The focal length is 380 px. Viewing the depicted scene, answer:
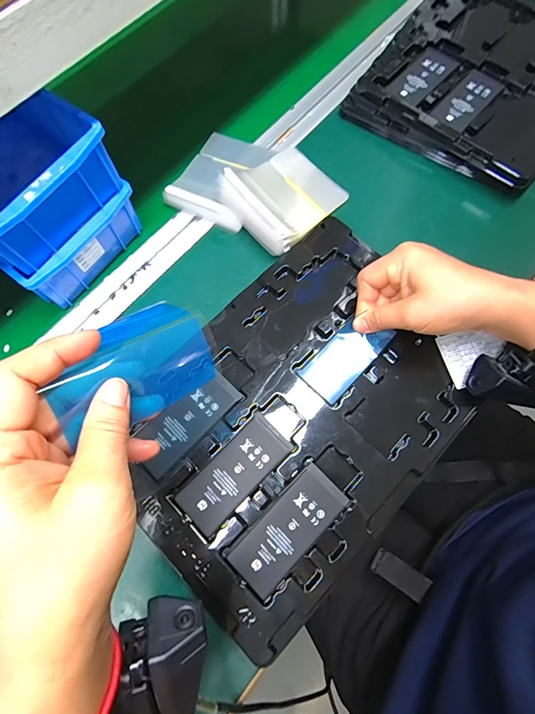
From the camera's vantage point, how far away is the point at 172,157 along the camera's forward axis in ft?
3.20

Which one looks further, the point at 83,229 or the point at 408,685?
the point at 83,229

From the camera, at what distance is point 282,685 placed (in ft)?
2.81

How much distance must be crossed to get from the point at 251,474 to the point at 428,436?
0.512 ft

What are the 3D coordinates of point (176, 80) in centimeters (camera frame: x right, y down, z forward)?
(-20.6, -62.6, 86.6)

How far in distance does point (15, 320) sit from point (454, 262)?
0.41 m

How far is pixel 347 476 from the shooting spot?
319mm

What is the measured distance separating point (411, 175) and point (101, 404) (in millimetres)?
412

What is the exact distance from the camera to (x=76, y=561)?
141 mm

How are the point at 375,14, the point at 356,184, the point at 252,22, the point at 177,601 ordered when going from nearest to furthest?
the point at 177,601, the point at 356,184, the point at 375,14, the point at 252,22

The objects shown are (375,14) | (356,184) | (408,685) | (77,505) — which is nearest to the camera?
(77,505)

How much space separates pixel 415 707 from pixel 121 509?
25.4 centimetres

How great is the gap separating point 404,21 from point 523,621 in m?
0.64

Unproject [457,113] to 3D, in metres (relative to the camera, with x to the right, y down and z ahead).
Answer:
(0.212, -0.270, 0.424)

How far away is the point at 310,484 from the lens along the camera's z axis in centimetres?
31.5

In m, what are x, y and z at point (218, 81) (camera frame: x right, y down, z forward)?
(-0.114, -0.643, 0.891)

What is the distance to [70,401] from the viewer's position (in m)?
0.18

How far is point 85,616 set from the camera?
14.4cm

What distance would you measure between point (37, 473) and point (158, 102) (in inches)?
38.74

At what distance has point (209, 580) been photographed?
289mm

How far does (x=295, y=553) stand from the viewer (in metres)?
0.30

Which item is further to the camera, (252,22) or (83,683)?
(252,22)

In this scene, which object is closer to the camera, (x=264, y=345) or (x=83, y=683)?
(x=83, y=683)
